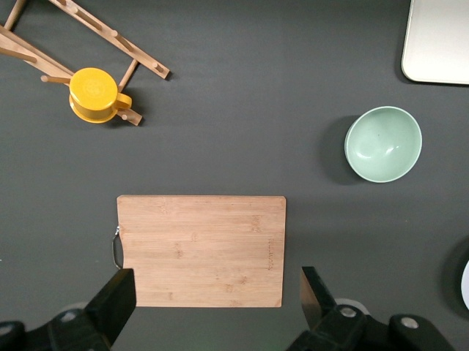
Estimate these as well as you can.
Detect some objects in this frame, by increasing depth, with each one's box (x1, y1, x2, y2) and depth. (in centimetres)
1. yellow mug: [69, 67, 132, 124], 43.1 cm
2. wooden mug rack: [0, 0, 170, 126], 47.8 cm
3. light green bowl: [344, 106, 422, 183], 54.3 cm
4. wooden cutting board: [117, 195, 286, 307], 57.5 cm

